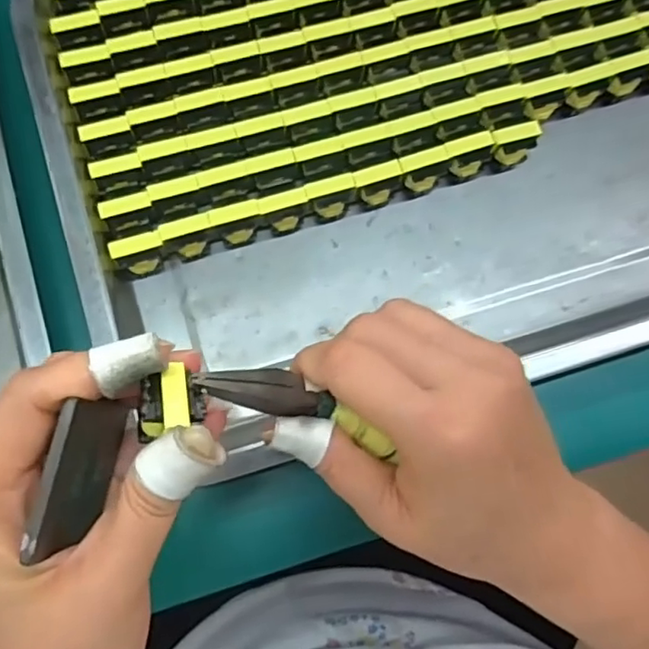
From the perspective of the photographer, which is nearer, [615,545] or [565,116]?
[615,545]

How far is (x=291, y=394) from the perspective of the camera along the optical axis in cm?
20.6

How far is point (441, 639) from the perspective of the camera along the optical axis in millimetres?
379

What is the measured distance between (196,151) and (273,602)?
0.296m

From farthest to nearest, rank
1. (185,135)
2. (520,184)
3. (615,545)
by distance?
(520,184), (185,135), (615,545)

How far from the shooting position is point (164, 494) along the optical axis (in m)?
0.181

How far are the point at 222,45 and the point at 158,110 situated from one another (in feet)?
0.158

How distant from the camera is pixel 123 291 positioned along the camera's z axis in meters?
0.295

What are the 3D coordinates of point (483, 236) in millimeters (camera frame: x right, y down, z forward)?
(82, -46, 321)

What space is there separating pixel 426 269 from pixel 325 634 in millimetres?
228

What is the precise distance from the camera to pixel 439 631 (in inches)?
14.99

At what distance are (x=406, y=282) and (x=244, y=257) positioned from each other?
0.084m

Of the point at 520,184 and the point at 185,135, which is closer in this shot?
the point at 185,135

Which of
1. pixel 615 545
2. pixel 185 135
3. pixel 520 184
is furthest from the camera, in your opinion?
pixel 520 184

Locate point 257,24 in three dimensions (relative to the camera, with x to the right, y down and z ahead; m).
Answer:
(-0.035, -0.155, 0.310)

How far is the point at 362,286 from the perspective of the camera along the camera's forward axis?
310 mm

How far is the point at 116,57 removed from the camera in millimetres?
301

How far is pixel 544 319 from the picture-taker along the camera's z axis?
0.314 m

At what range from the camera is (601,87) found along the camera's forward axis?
12.74 inches

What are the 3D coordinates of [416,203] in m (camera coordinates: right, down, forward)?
(0.047, -0.064, 0.321)

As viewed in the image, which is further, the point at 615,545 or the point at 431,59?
the point at 431,59

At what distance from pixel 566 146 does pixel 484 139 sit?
0.196ft

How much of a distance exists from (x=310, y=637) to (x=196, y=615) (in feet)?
0.342
